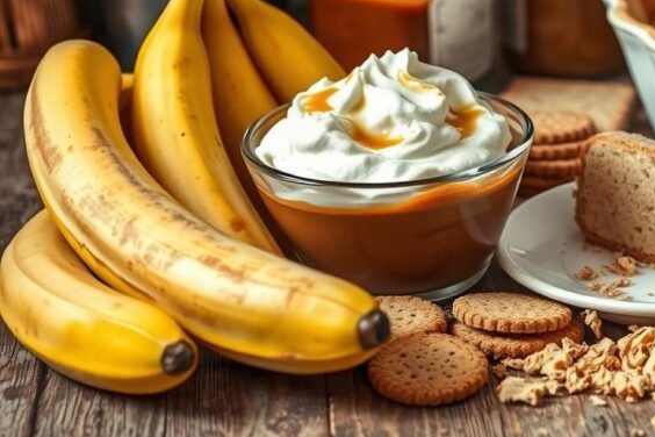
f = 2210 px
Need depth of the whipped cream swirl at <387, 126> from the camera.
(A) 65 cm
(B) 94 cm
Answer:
B
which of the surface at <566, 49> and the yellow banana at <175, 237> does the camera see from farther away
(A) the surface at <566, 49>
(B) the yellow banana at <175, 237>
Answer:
A
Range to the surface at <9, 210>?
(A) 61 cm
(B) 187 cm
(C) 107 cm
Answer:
C
